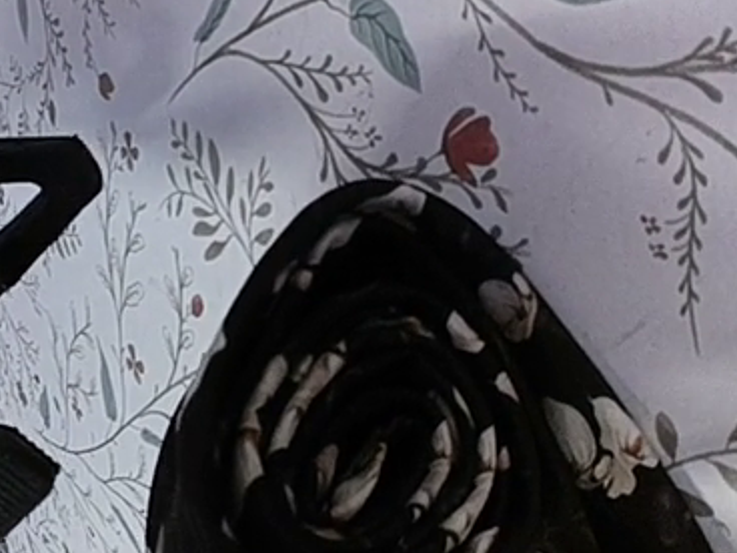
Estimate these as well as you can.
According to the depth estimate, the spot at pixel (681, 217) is 88 millimetres from the camera.
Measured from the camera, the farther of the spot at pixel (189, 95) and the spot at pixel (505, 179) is the spot at pixel (189, 95).
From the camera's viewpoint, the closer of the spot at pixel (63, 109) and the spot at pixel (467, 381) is the spot at pixel (467, 381).
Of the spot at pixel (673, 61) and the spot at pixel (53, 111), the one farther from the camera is the spot at pixel (53, 111).
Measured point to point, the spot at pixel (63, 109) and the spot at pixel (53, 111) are 13 millimetres apart.
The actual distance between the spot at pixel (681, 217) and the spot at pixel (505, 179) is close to 30 millimetres.
